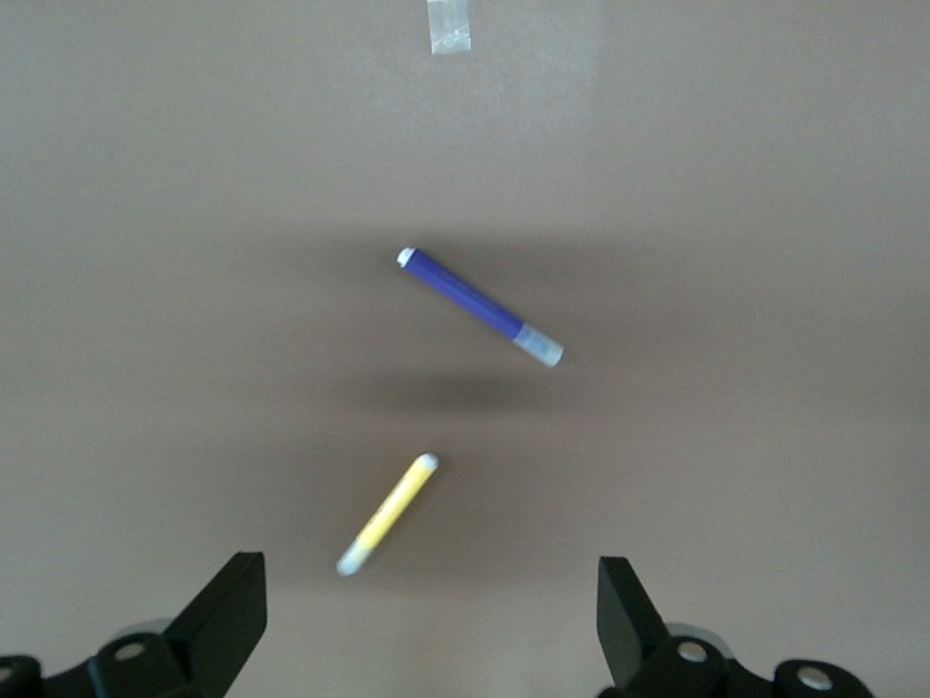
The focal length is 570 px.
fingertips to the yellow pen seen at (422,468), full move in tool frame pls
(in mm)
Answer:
left 27, down 49, forward 266
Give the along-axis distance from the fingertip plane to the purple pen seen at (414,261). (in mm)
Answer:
227
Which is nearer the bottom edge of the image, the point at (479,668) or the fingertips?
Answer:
The point at (479,668)
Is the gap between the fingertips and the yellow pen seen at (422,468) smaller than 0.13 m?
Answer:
No
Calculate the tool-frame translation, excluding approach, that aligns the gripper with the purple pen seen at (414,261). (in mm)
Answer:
left 27, up 106
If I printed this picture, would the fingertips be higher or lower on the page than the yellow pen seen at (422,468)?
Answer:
Lower
